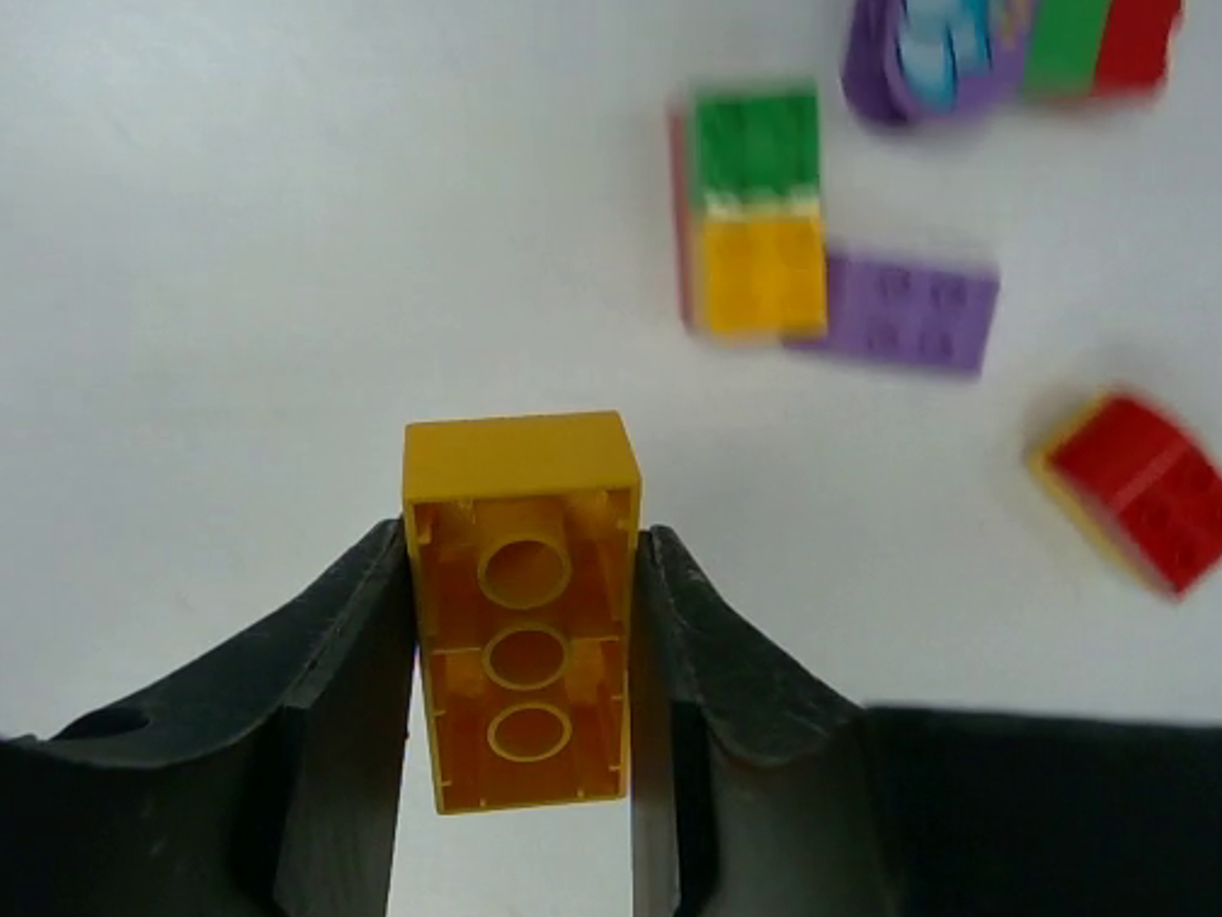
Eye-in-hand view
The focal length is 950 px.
> Suppose the wrist-camera picture is spun 180 degrees. Of the corner green brick seen at <755, 137> or the purple lego seen at <900, 311>, which ends up closer to the image's bottom?
the corner green brick
> Which direction, left or right, would a camera pan that heads away from the purple lego seen at <900, 311>?
left
